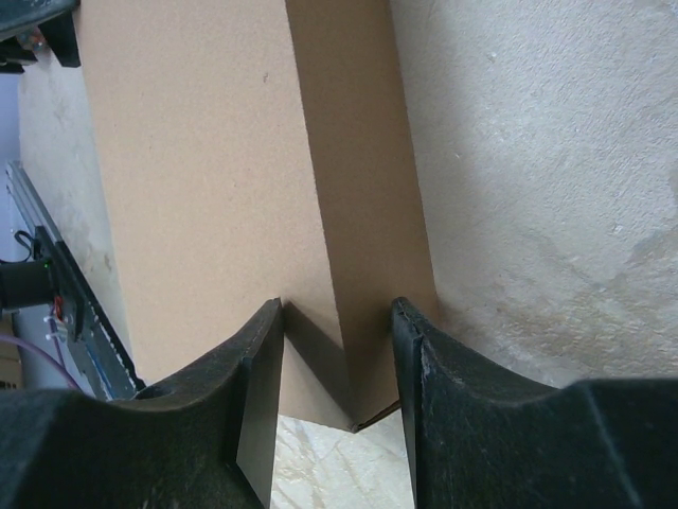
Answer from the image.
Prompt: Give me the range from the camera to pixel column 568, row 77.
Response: 0.131m.

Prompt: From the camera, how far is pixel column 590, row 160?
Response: 0.130m.

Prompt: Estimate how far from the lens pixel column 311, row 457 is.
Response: 0.250m.

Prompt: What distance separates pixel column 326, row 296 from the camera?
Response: 0.131m.

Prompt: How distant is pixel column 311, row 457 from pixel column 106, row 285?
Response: 0.348m.

